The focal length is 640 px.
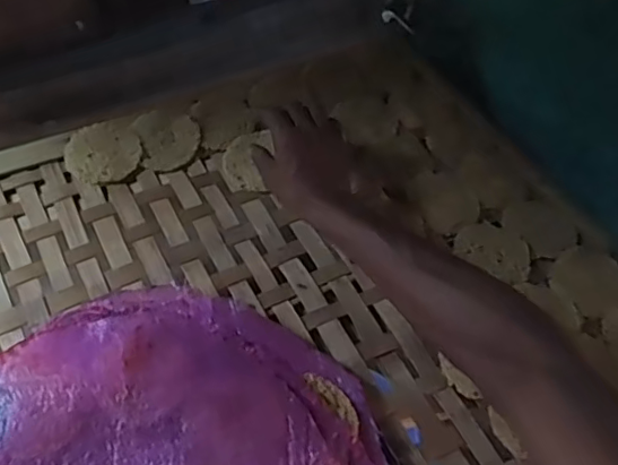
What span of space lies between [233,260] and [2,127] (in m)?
0.516

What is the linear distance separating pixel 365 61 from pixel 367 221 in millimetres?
339

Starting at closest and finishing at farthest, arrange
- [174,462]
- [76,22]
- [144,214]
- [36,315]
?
[174,462] → [36,315] → [144,214] → [76,22]

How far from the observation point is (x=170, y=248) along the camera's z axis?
0.642 metres

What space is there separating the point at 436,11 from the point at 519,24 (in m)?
0.108

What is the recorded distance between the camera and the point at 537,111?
78.6 cm

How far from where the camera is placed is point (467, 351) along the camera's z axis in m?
0.475

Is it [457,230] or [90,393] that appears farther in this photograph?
[457,230]

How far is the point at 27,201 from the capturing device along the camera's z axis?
65.6cm

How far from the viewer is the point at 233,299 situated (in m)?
0.604

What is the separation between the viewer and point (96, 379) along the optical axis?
1.656 ft

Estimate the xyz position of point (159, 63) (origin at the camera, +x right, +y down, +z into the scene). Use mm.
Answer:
(-235, -265, 992)

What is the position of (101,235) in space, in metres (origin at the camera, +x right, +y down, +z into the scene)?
(-0.210, 0.003, 0.642)

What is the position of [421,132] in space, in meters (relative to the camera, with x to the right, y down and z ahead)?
(0.133, -0.118, 0.756)

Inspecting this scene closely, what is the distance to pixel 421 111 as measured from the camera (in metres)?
0.769

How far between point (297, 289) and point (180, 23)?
54.7cm

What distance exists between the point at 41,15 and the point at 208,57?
0.251 metres

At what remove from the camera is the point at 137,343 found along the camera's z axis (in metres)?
0.530

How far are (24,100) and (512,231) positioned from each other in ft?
2.366

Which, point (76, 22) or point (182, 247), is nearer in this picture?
point (182, 247)

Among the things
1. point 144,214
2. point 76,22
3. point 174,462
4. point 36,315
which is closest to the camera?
point 174,462

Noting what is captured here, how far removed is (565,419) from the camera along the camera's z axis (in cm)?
37.6
